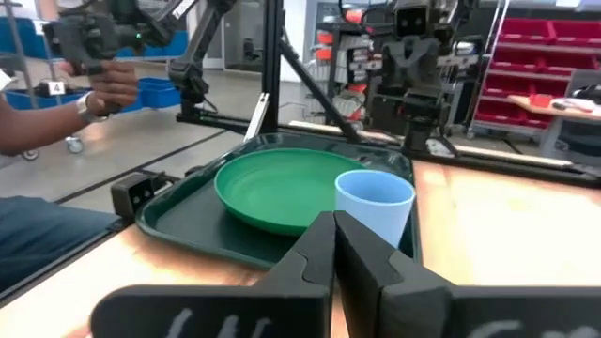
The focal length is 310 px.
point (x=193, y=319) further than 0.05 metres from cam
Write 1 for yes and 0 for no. 0
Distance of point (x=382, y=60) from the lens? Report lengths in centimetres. Roughly 43.4 centimetres.
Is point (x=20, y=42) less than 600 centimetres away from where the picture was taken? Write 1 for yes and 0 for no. 1
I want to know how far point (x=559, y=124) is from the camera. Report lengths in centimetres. About 221.6 centimetres.
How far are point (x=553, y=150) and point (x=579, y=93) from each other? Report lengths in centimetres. Approximately 47.6 centimetres.
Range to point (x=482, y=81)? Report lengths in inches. Close to 136.6 inches.
